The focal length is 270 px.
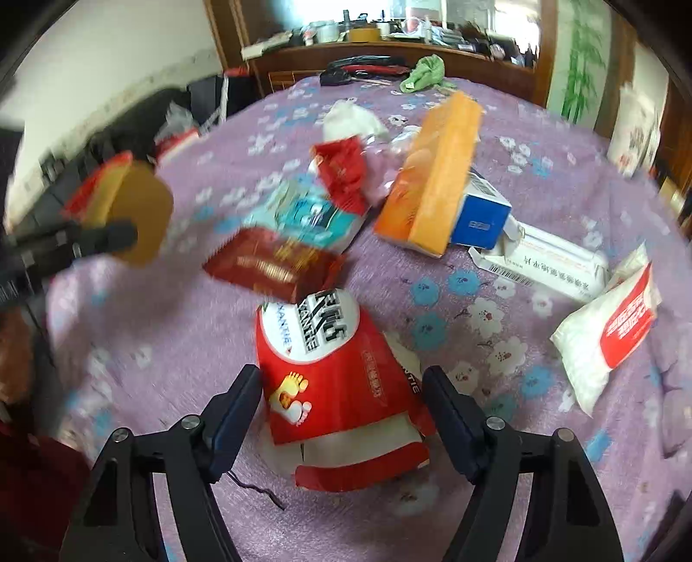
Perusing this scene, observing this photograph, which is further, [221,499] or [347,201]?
[347,201]

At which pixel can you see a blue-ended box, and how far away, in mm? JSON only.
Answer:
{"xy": [480, 216], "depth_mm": 134}

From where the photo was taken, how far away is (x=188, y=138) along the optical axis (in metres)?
0.783

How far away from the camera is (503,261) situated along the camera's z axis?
141mm

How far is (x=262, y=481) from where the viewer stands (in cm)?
10.4

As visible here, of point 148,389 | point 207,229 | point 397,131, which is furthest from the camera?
point 397,131

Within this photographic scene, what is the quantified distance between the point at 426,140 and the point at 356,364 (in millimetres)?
132

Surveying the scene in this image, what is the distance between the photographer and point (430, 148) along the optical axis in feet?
0.409

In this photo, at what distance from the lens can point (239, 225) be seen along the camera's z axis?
0.204 m

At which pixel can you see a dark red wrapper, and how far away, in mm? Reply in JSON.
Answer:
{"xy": [273, 264], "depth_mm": 135}

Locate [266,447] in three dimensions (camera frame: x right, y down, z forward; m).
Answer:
(-0.038, 0.075, 0.115)

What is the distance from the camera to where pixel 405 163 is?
0.495 ft

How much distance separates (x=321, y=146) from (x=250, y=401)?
0.153 meters

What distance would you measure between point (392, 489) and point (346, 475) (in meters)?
0.029

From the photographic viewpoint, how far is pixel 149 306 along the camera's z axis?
0.172 metres

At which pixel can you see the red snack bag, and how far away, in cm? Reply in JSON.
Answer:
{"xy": [333, 376], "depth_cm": 10.2}

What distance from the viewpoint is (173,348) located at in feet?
0.491

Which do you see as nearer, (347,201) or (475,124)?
(475,124)

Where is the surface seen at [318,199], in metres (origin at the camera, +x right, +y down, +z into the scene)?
(-0.016, -0.070, 0.178)

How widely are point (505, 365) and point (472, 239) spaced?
7.7cm
